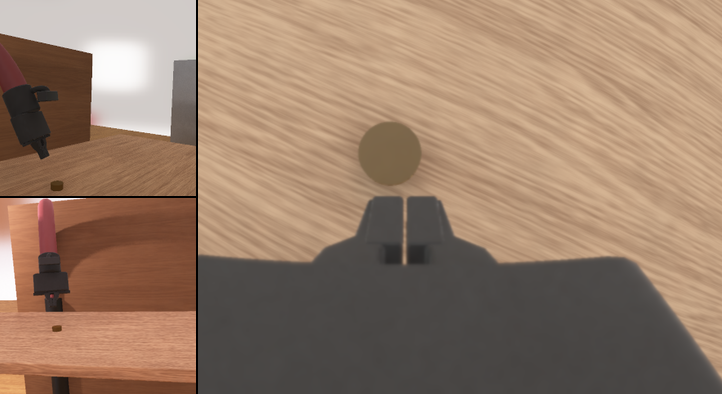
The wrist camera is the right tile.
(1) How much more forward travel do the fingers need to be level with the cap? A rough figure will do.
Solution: The cap: 66 mm.
